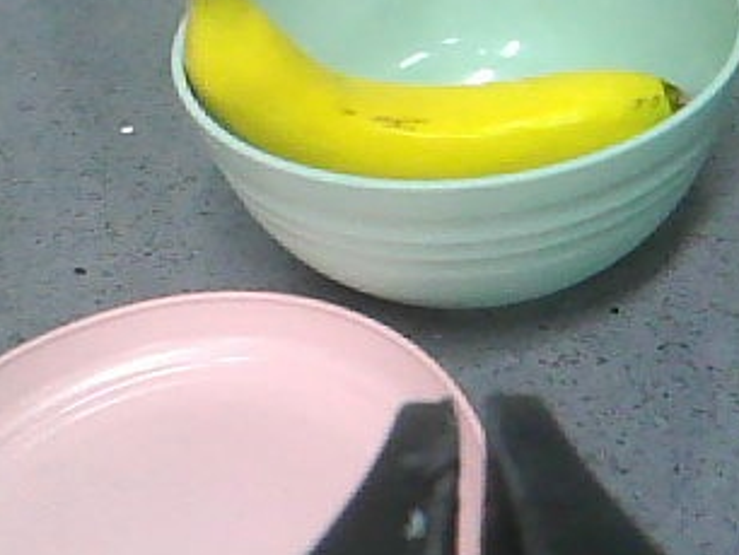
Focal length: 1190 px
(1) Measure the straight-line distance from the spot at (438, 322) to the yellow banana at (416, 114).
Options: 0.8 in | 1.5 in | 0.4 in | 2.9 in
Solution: 2.9 in
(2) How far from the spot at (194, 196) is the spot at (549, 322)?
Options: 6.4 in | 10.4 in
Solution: 6.4 in
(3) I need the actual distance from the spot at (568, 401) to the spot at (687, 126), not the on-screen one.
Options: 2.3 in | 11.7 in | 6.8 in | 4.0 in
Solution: 4.0 in
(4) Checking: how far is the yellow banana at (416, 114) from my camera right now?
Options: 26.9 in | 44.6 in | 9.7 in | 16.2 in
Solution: 16.2 in
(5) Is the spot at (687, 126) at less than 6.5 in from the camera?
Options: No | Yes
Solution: No
